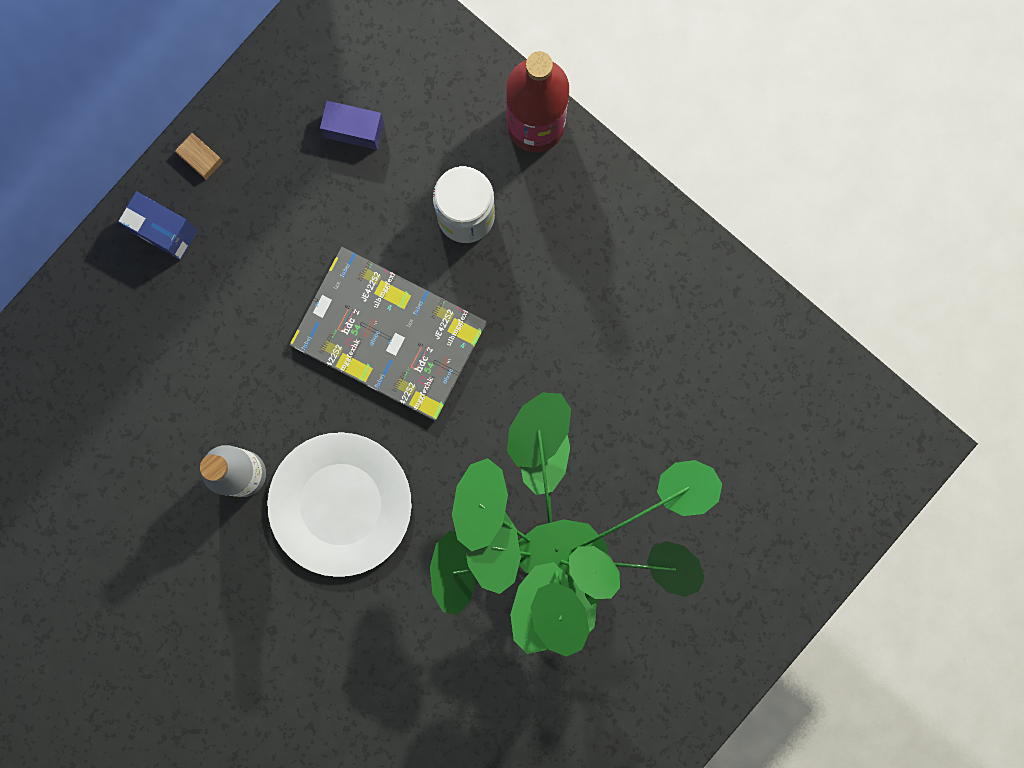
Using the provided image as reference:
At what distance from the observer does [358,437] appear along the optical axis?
229.7cm

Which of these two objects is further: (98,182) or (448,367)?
(98,182)

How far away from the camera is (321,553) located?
7.520 feet

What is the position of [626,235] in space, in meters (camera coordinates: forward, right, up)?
(2.336, 0.148, 0.193)

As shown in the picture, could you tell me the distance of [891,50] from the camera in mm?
3131

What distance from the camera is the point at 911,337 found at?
309.1 centimetres

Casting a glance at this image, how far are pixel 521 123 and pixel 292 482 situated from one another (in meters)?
0.540

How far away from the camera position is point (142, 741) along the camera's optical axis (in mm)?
2283

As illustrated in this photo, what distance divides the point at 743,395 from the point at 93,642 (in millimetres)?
889

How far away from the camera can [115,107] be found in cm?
243.2

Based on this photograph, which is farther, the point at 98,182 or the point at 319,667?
the point at 98,182

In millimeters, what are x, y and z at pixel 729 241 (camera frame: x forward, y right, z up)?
(2335, 282, 185)

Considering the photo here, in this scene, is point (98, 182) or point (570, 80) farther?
point (570, 80)

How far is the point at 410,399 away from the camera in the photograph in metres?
2.296

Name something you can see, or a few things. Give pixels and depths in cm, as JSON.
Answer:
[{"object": "box", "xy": [158, 225], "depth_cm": 224.9}, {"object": "book", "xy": [388, 333], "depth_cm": 230.3}]

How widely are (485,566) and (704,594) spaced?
1.228 ft

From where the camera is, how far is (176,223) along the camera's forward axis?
225.0 centimetres

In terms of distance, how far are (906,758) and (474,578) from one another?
122.0 cm
